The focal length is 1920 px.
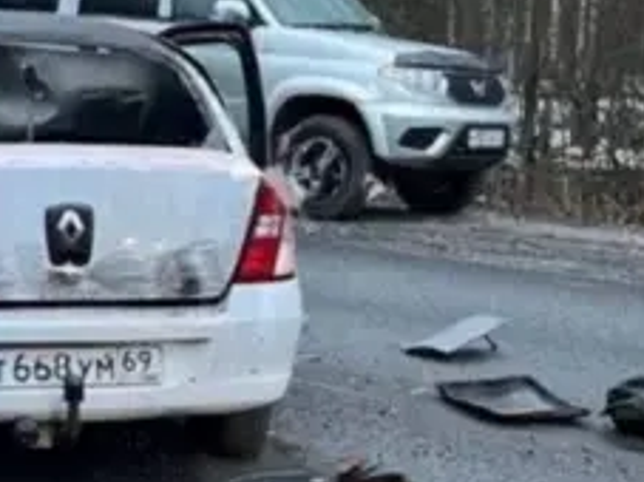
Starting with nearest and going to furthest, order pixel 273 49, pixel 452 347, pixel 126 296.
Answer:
1. pixel 126 296
2. pixel 452 347
3. pixel 273 49

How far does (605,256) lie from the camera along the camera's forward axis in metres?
14.2

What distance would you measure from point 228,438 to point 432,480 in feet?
2.52

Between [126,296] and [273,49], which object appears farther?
[273,49]

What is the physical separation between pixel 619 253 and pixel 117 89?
8.04 m

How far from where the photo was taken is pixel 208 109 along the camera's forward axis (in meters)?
7.00

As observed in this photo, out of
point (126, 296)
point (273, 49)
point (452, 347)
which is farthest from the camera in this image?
point (273, 49)

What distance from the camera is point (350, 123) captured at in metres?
15.5

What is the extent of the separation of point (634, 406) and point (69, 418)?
263cm

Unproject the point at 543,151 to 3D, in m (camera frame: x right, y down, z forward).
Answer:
(2.01, -0.81, 17.67)

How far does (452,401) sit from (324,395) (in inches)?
22.3

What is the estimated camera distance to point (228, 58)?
15696 mm

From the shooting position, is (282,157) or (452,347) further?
(282,157)

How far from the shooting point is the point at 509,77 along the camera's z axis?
59.8 feet

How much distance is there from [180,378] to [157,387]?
0.29 ft

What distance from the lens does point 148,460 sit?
22.9ft

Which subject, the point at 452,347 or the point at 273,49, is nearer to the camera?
the point at 452,347

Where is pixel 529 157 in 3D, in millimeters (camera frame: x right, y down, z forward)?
(1881, -758, 17675)

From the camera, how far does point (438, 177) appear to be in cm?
1626

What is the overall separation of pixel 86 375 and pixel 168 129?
3.92 feet

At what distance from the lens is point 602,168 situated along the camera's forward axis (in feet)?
57.1

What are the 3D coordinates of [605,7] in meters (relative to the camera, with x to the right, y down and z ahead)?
(2.78, -2.30, 19.22)

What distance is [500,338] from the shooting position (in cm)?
1019
